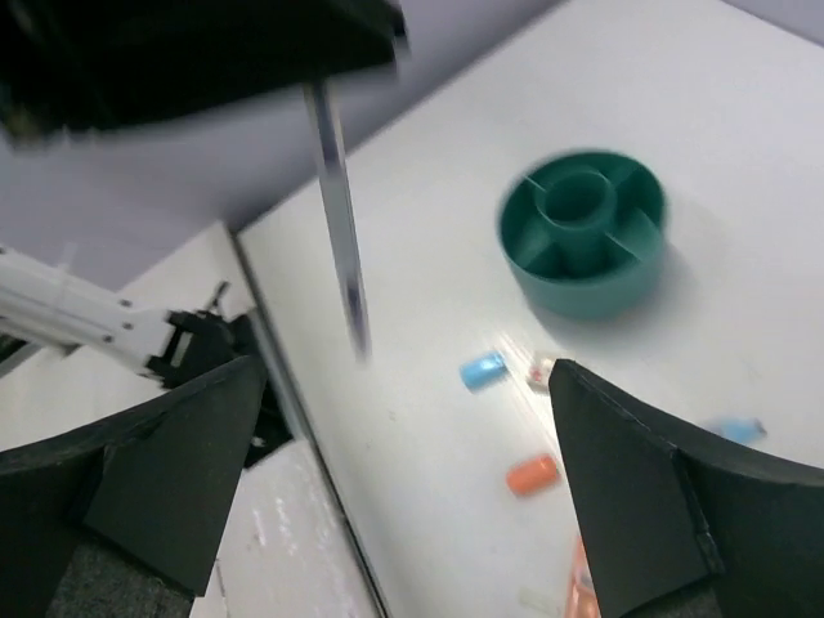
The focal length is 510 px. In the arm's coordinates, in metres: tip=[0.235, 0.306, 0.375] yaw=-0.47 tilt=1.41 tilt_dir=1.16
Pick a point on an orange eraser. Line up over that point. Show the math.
Orange eraser: at (531, 475)
Where the gripper would land: (560, 521)
Error right in the picture ~ -0.019 m
Error up in the picture ~ 0.037 m
Picture right, in the arm's axes = (cos(yaw), sin(yaw)) = (cos(-0.47), sin(-0.47)) = (0.892, -0.453)
Picture up, in the arm's axes = (-sin(yaw), cos(yaw)) = (0.453, 0.892)
Move = error right * picture right + error up * picture up = -0.019 * (0.892, -0.453) + 0.037 * (0.453, 0.892) = (0.000, 0.042) m
New position = tip + move = (0.235, 0.306) + (0.000, 0.042) = (0.235, 0.348) m
Distance to move = sqrt(0.000**2 + 0.042**2) = 0.042 m
Lined up to begin with (within 0.02 m)? 0.042 >= 0.02, so no
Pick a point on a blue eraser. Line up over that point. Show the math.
Blue eraser: at (486, 371)
Where the gripper would land: (560, 521)
Error right in the picture ~ -0.054 m
Error up in the picture ~ 0.141 m
Picture right, in the arm's axes = (cos(yaw), sin(yaw)) = (cos(-0.47), sin(-0.47)) = (0.892, -0.453)
Picture up, in the arm's axes = (-sin(yaw), cos(yaw)) = (0.453, 0.892)
Move = error right * picture right + error up * picture up = -0.054 * (0.892, -0.453) + 0.141 * (0.453, 0.892) = (0.016, 0.150) m
New position = tip + move = (0.235, 0.306) + (0.016, 0.150) = (0.251, 0.456) m
Distance to move = sqrt(0.016**2 + 0.150**2) = 0.151 m
Lined up to begin with (within 0.02 m)? 0.151 >= 0.02, so no
